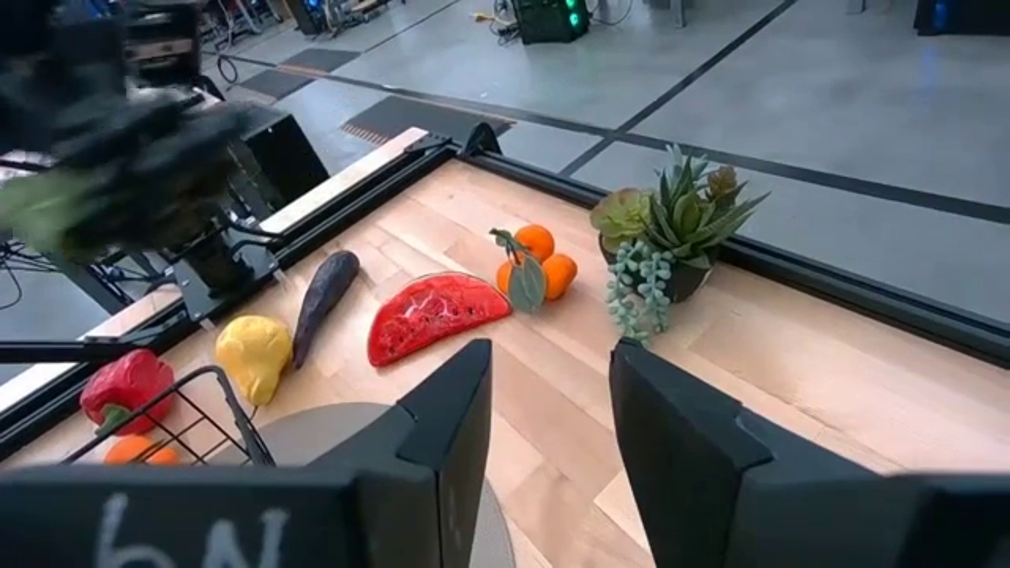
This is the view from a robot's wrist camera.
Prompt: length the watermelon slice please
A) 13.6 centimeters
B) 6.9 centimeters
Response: A

